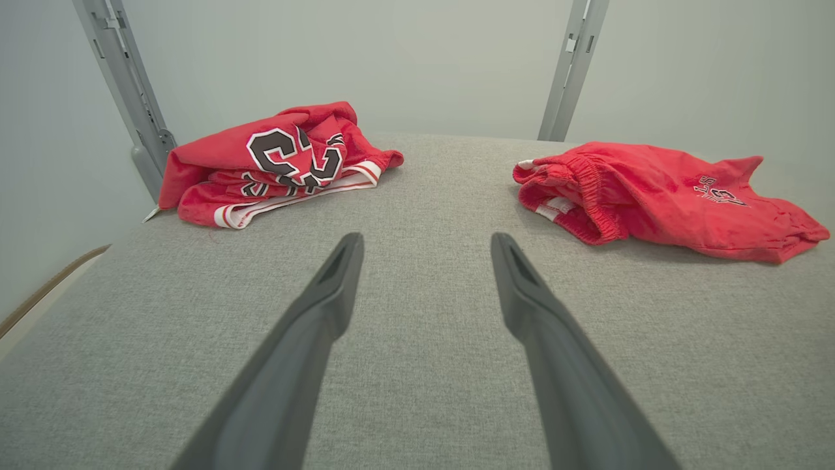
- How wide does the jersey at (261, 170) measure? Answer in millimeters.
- 85 millimeters wide.
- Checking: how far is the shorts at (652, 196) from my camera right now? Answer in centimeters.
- The shorts at (652, 196) sits about 26.6 centimeters away.
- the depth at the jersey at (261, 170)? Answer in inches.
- 11.3 inches from the camera.
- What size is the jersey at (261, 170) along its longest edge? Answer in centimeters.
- close to 22.3 centimeters
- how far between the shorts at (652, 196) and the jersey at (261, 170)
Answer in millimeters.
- Roughly 343 millimeters in a straight line.
